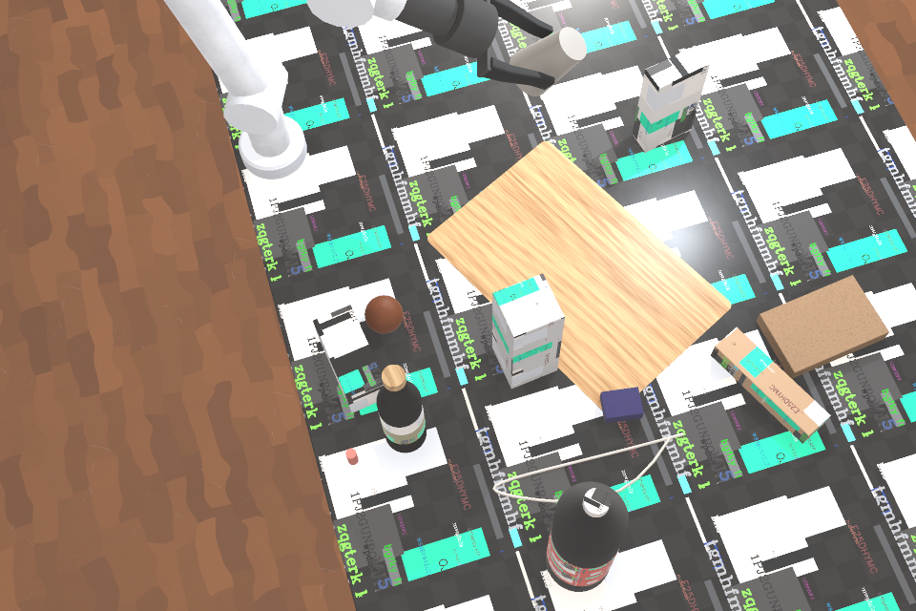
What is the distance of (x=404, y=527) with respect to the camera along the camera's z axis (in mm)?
1596

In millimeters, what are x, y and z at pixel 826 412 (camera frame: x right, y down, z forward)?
(516, 150, 1610)

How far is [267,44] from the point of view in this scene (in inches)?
76.36

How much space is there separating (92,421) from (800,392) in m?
1.534

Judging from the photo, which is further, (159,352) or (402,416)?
(159,352)

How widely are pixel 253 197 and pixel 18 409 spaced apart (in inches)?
39.40

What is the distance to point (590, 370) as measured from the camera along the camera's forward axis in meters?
1.683

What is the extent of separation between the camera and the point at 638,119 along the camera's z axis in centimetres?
179.2

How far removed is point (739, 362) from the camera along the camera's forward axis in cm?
164.4

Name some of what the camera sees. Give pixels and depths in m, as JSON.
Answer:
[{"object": "bottle", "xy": [586, 536], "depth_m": 1.323}, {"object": "block", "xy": [621, 405], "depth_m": 1.637}]

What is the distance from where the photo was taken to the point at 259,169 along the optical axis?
5.917ft

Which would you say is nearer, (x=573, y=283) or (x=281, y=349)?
(x=573, y=283)

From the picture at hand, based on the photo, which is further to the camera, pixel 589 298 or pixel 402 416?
pixel 589 298

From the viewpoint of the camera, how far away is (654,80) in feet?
5.503

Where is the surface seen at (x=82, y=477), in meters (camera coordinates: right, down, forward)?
(-0.791, 0.363, 2.424)

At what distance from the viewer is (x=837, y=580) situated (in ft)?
5.088

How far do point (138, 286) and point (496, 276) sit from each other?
1.158 metres

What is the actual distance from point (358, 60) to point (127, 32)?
3.983 ft
